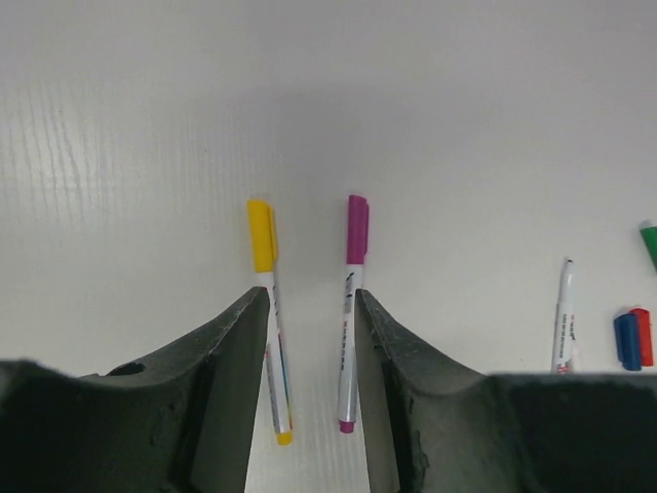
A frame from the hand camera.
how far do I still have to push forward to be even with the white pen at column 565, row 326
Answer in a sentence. Along the gripper's pointing direction, the white pen at column 565, row 326 lies ahead of the fingertips by 0.063 metres.
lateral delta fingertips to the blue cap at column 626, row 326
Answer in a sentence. The off-center distance of the blue cap at column 626, row 326 from the gripper centerline is 0.218 metres to the right.
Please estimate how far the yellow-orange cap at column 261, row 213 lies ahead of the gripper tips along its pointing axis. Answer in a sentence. The along-axis distance from the fingertips to the yellow-orange cap at column 261, row 213 works out to 0.082 metres.
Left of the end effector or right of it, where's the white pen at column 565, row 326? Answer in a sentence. To grasp the white pen at column 565, row 326, the jaws have to slide right.
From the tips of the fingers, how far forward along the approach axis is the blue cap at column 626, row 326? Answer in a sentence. Projected onto the approach axis, the distance from the fingertips to the blue cap at column 626, row 326 comes to 0.066 metres.
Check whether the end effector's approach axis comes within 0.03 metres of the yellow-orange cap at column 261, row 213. no
